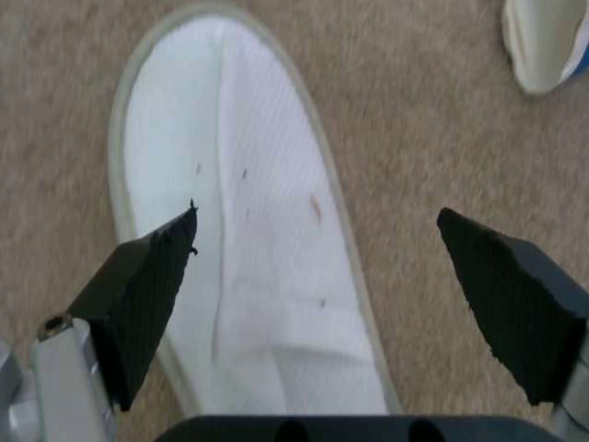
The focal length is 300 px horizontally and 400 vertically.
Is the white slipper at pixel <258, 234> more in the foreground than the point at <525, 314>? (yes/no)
No
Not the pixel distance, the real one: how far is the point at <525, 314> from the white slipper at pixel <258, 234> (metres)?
approx 0.121 metres
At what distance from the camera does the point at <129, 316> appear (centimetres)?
Depth: 7.7 centimetres.
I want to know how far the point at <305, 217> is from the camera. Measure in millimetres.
About 176 millimetres from the camera.
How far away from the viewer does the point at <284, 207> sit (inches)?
6.8 inches.
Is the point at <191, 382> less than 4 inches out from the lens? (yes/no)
No
